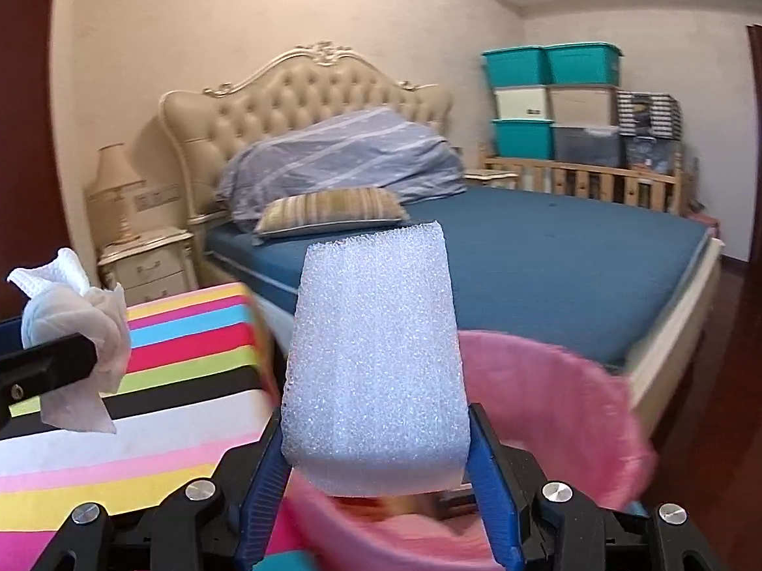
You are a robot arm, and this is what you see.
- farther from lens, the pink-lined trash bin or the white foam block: the pink-lined trash bin
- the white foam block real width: 1.9 in
